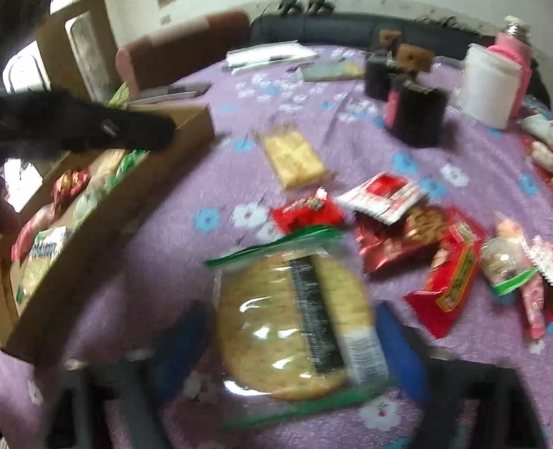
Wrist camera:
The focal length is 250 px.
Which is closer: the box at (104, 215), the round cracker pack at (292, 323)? Should be the round cracker pack.
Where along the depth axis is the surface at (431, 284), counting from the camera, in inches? Looks like 3.9in.
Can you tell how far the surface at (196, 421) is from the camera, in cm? Estimated at 8.9cm.
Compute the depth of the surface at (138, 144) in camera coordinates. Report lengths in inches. 3.6in.
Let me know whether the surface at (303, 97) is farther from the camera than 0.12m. yes
